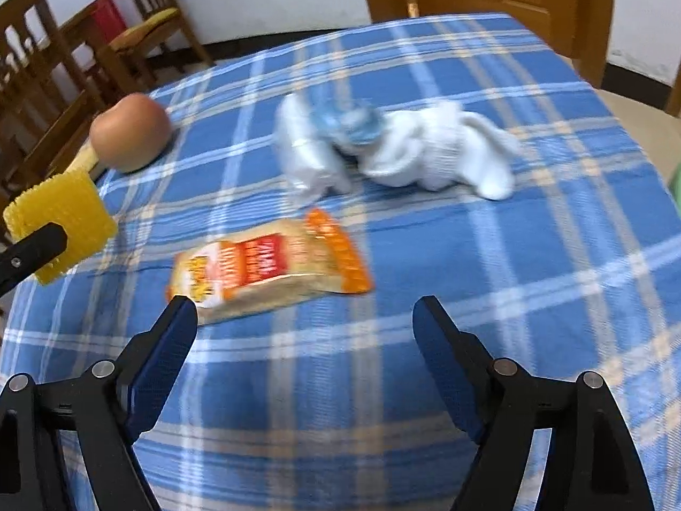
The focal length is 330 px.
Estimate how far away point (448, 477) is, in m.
0.088
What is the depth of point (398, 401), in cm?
11.5
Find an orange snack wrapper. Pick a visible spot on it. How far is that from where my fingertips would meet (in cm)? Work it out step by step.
Where the fingertips would meet: at (310, 303), depth ≈ 12.9 cm
Orange snack wrapper: at (281, 262), depth ≈ 14.9 cm
Ahead = object depth − fingertip depth = 14.9 − 12.9 = 2.0 cm
Right of the fingertips ≈ -1.3 cm
Down from the fingertips ≈ -1.4 cm
Distance = √(ahead² + right² + down²) = √(2.0² + (-1.3)² + (-1.4)²) = 2.8 cm
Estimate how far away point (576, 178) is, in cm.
14.3
